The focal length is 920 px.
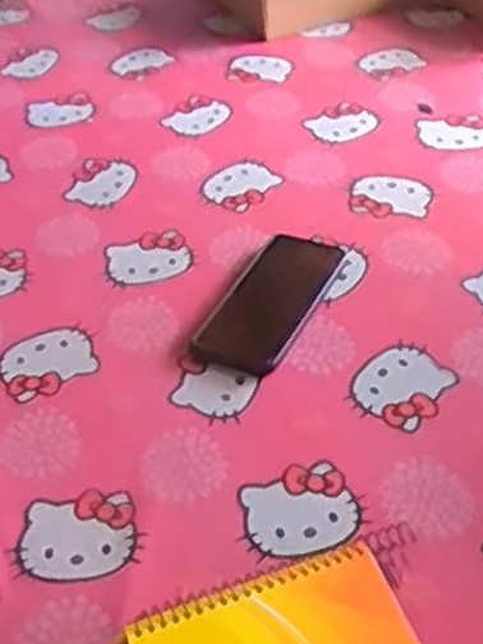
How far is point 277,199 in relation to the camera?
0.928 meters

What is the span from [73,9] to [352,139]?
532mm

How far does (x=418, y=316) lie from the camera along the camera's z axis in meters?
0.786

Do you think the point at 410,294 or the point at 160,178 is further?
the point at 160,178

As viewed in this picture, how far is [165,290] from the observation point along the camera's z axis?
32.97 inches

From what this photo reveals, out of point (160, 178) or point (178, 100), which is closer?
point (160, 178)

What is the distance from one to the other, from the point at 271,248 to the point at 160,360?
0.162 meters

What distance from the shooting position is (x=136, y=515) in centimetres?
64.9

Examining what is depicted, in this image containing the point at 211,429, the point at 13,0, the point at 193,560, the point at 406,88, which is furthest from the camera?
the point at 13,0

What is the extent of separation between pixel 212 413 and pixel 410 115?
492 millimetres

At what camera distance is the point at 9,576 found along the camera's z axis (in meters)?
0.623

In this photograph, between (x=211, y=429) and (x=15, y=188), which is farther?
(x=15, y=188)

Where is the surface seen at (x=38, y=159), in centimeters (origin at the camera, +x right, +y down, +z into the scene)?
(-22.4, -18.1, 102.2)

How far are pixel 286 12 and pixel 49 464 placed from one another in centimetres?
74.1

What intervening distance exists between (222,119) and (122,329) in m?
0.370

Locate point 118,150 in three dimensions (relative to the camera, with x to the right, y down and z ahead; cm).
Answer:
(-13.7, -19.2, 102.5)

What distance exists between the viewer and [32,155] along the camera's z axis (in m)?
1.027

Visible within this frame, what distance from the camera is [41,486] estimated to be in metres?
0.672

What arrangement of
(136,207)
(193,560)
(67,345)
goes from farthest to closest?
(136,207) → (67,345) → (193,560)

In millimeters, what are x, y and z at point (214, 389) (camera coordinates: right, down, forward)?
(-22, 53, 734)

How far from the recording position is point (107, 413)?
0.728m

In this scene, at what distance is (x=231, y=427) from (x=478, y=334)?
22.5 centimetres

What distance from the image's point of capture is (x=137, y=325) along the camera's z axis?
80.1 cm
